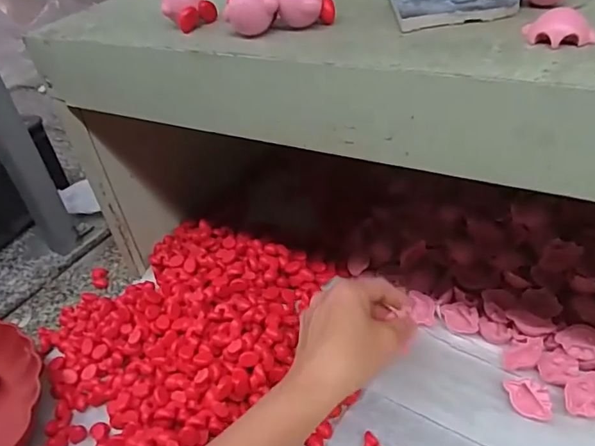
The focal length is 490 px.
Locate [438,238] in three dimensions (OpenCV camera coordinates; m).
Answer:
(0.146, 0.016, 0.509)

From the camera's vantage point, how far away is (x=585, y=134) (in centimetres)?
23.1

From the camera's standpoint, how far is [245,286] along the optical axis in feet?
1.61

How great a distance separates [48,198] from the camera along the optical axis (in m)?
0.58

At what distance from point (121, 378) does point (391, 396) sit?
0.25 m

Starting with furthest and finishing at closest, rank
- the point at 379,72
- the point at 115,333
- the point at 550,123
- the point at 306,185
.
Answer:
the point at 306,185
the point at 115,333
the point at 379,72
the point at 550,123

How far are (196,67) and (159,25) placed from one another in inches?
2.56

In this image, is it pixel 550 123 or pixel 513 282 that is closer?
pixel 550 123

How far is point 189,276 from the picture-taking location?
1.689ft

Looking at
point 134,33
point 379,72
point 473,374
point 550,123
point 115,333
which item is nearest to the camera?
point 550,123

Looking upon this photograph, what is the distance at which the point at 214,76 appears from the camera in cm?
32.8

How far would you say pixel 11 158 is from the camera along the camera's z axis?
0.53m

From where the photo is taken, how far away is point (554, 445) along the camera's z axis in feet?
1.20

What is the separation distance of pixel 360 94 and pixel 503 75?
0.08 metres

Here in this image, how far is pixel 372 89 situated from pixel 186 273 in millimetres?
316

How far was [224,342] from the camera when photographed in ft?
1.43

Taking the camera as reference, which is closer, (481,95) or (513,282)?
(481,95)

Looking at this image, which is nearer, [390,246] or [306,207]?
[390,246]

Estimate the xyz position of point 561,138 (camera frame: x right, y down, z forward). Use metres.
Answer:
(0.127, -0.041, 0.237)

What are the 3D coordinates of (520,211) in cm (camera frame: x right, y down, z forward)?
(22.2, -1.1, 48.8)

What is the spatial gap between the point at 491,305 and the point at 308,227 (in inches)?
8.81

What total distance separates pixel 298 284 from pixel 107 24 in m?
0.29

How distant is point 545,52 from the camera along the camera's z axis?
251mm
